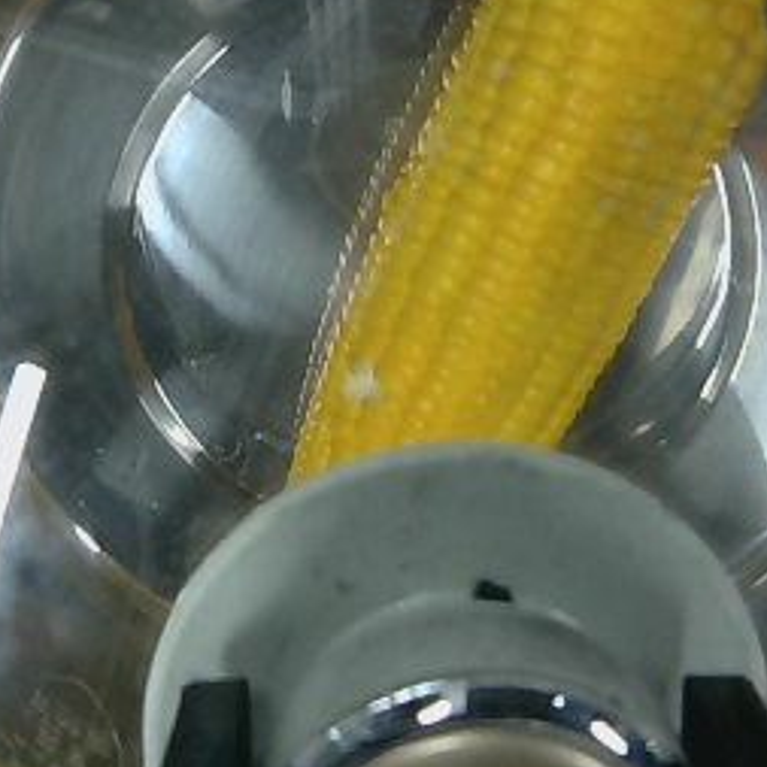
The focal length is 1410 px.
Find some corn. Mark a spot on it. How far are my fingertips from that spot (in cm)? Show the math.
Where the fingertips would meet: pixel (464, 756), depth ≈ 16.0 cm
Corn: pixel (613, 53), depth ≈ 22.1 cm
Forward = object depth - fingertip depth = 22.1 - 16.0 = 6.1 cm
Right of the fingertips ≈ 2.8 cm
Down from the fingertips ≈ -8.8 cm
Distance = sqrt(forward^2 + right^2 + down^2) = sqrt(6.1^2 + 2.8^2 + (-8.8)^2) = 11.1 cm
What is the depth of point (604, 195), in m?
0.229
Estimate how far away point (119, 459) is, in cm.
28.8
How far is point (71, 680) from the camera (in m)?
0.261
